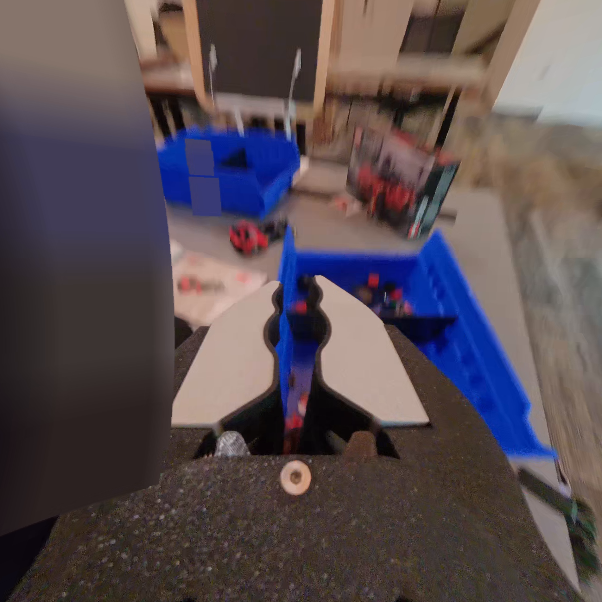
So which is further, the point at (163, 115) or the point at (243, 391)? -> the point at (163, 115)
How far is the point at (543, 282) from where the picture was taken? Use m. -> approximately 1.40 m
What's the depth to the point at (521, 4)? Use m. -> approximately 3.27 m
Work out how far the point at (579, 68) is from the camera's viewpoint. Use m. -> approximately 2.96 m
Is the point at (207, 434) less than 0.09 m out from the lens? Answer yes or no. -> yes
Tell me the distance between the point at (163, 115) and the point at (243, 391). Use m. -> approximately 3.11 m
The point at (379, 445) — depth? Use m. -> approximately 0.06 m
